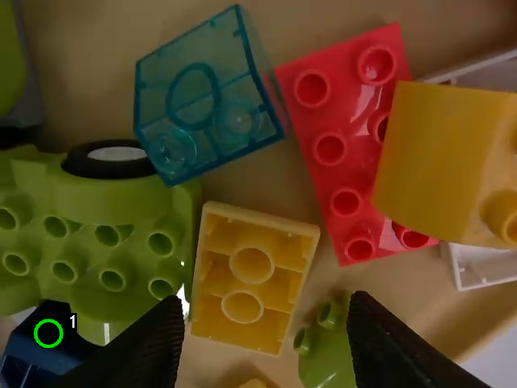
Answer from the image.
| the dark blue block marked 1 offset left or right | left by 69 millimetres |
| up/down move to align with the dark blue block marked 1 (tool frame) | down by 9 millimetres |
